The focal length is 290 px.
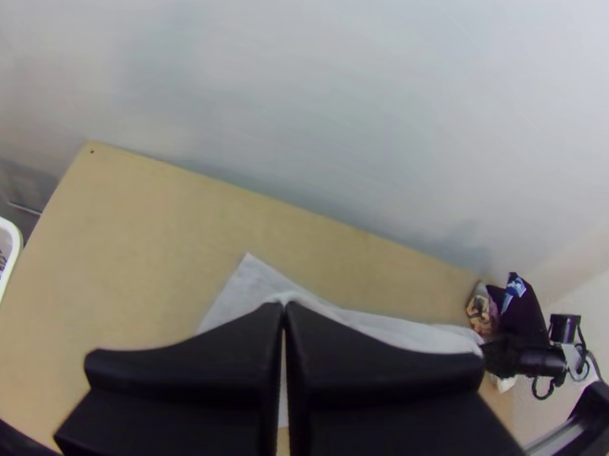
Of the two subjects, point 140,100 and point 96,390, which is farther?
point 140,100

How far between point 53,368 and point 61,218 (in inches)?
9.22

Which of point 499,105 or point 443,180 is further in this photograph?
point 443,180

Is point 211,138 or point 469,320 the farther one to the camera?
point 469,320

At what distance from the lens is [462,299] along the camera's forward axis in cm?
69.4

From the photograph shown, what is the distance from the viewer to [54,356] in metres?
0.248

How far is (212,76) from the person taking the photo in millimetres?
377

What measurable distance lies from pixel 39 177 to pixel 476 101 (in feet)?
3.144

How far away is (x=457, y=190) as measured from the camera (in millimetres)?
584

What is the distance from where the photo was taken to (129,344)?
0.315 m

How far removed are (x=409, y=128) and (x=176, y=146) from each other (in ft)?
1.360

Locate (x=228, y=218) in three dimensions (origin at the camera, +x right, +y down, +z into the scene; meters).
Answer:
(-0.130, -0.017, 0.493)

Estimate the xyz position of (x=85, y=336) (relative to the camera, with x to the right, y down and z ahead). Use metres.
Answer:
(-0.287, 0.145, 0.287)

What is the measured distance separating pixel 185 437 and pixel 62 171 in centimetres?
71.9

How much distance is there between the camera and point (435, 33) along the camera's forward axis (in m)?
0.316

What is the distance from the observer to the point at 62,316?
11.06 inches

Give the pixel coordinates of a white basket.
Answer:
[10,252]

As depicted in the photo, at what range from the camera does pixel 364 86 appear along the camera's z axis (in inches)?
15.73
